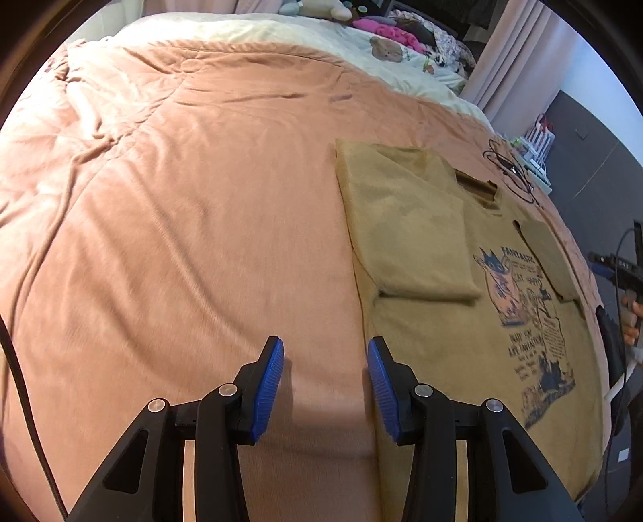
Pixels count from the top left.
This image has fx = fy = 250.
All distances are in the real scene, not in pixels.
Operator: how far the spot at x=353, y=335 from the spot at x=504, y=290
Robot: Roughly 0.208 meters.
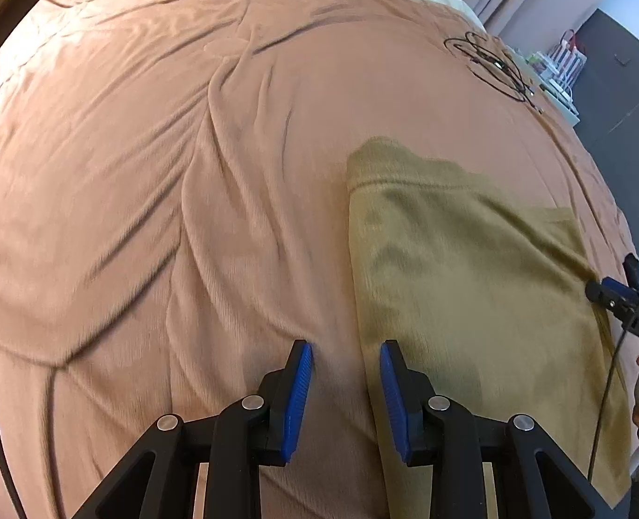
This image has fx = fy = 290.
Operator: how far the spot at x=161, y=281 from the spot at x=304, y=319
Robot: Roughly 0.071 meters.
